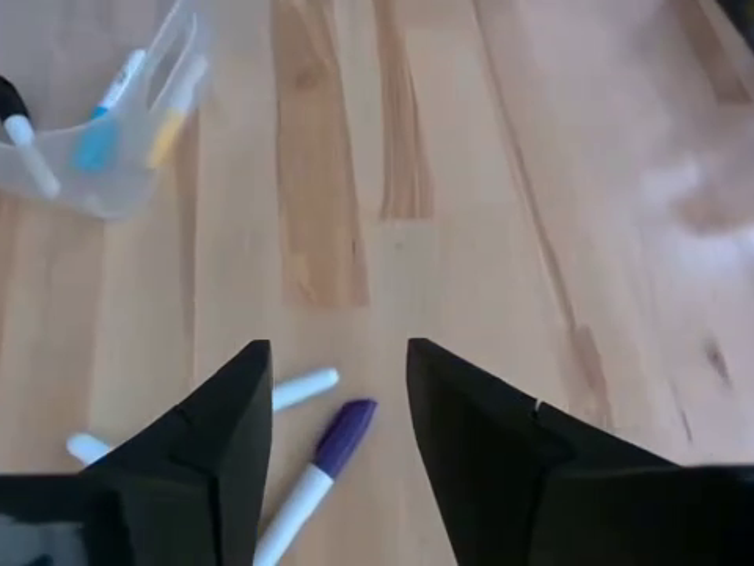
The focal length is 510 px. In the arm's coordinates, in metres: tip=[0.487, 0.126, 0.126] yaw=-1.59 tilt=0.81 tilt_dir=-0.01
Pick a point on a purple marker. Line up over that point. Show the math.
Purple marker: pixel (347, 426)
Spot straight below the gripper: (329, 449)
Gap right in the picture ~ 0.009 m
Gap up in the picture ~ 0.010 m
Picture right, in the arm's axes = (cos(yaw), sin(yaw)) = (cos(-1.59), sin(-1.59)) = (-0.019, -1.000)
Picture up, in the arm's axes = (-sin(yaw), cos(yaw)) = (1.000, -0.019)
Move = gap right * picture right + gap up * picture up = 0.009 * (-0.019, -1.000) + 0.010 * (1.000, -0.019) = (0.010, -0.009) m
Goal = tip + move = (0.487, 0.126) + (0.010, -0.009) = (0.497, 0.117) m
Distance to move = sqrt(0.010**2 + (-0.009)**2) = 0.013 m
Lined up before the move (within 0.02 m)? 0.013 < 0.02, so yes
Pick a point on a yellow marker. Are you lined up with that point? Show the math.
Yellow marker: pixel (181, 104)
Spot straight below the gripper: (329, 449)
Gap right in the picture ~ -0.082 m
Gap up in the picture ~ 0.187 m
Picture right, in the arm's axes = (cos(yaw), sin(yaw)) = (cos(-1.59), sin(-1.59)) = (-0.019, -1.000)
Picture up, in the arm's axes = (-sin(yaw), cos(yaw)) = (1.000, -0.019)
Move = gap right * picture right + gap up * picture up = -0.082 * (-0.019, -1.000) + 0.187 * (1.000, -0.019) = (0.189, 0.078) m
Goal = tip + move = (0.487, 0.126) + (0.189, 0.078) = (0.676, 0.204) m
Distance to move = sqrt(0.189**2 + 0.078**2) = 0.204 m
Lined up (within 0.02 m)? 0.204 >= 0.02, so no
